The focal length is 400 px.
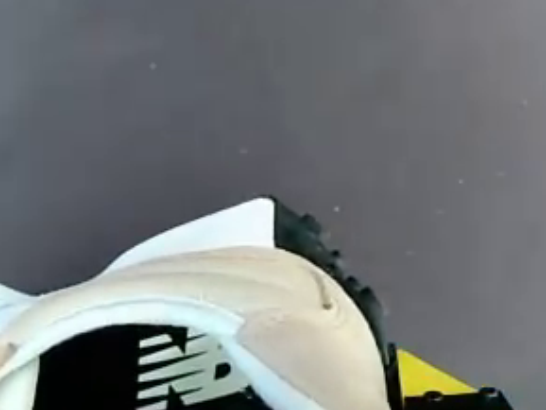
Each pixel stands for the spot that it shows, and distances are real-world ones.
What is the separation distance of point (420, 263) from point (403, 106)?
10.1 cm

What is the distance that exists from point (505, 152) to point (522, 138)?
0.064ft

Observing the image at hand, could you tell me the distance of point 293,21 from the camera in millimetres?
220

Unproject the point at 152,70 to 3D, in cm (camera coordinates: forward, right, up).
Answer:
(21.5, -7.3, 7.5)

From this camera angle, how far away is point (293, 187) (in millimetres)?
230

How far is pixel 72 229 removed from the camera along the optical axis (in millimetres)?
219

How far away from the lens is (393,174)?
9.24 inches

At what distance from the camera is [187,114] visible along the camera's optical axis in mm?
220

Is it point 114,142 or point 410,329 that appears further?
point 410,329

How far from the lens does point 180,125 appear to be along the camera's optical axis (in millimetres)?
220

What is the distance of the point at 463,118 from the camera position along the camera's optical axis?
236 mm

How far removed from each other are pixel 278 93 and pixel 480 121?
13.6 cm

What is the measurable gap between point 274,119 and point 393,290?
0.422 ft

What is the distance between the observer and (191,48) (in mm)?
216

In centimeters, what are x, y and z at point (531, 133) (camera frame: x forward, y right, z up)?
(24.2, 18.5, 5.3)

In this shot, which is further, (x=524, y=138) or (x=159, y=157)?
(x=524, y=138)

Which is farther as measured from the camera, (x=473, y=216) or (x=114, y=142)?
(x=473, y=216)
